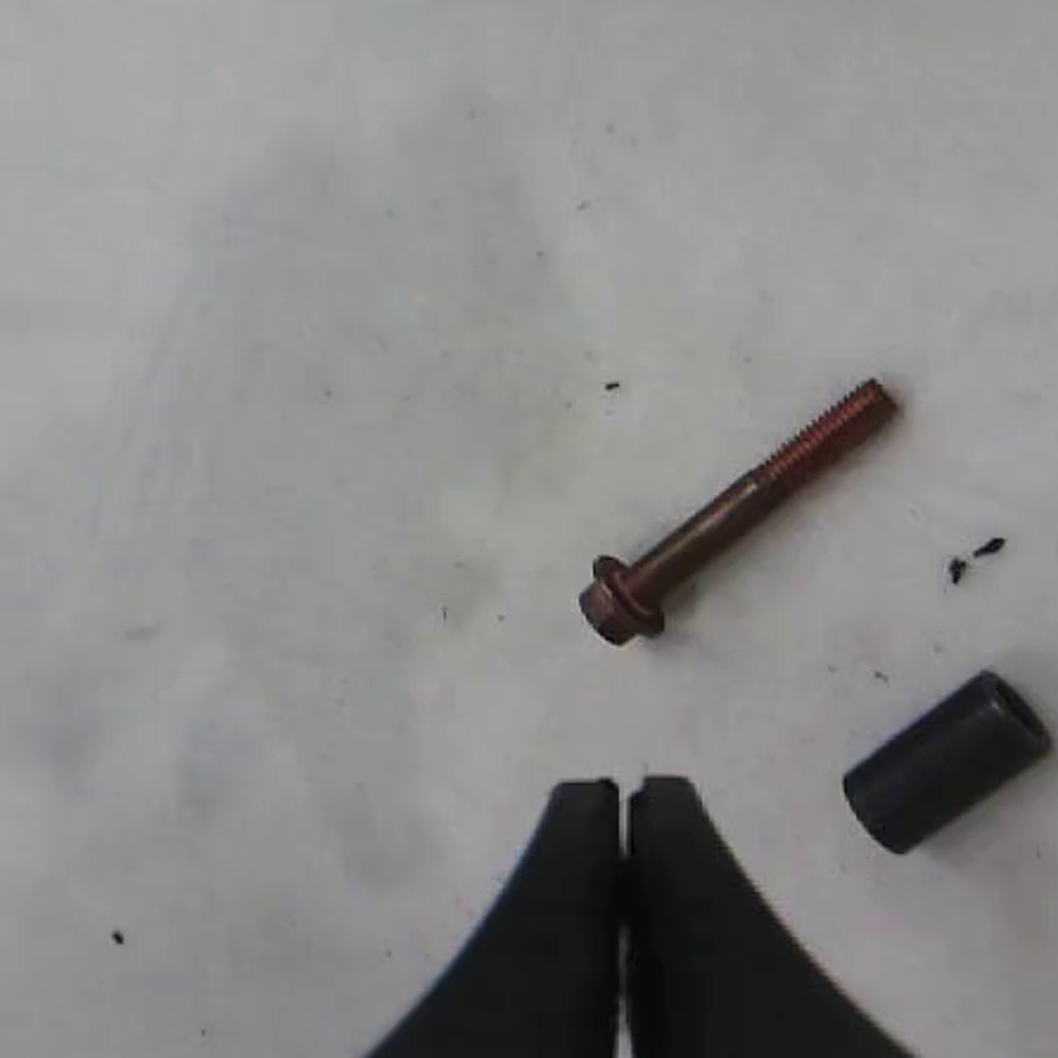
Estimate the actual length of the sleeve.
1) 9 mm 2) 17 mm 3) 35 mm
3

Give me the depth of the sleeve.
1) 94 mm 2) 197 mm
2

